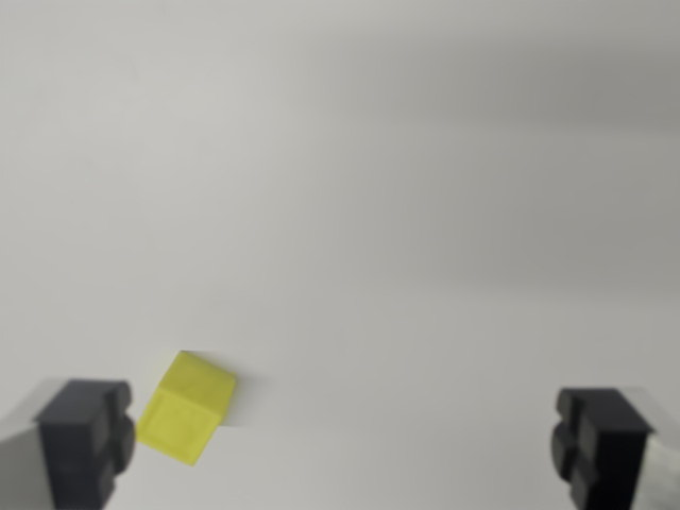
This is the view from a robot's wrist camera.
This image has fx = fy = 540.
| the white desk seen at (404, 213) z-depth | 41.5 cm |
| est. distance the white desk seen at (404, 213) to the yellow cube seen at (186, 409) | 22.5 cm |
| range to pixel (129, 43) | 37.7 cm |
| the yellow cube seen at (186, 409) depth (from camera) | 41.5 cm |
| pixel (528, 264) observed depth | 42.8 cm |
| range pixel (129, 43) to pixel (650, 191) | 39.4 cm |
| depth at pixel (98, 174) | 40.8 cm |
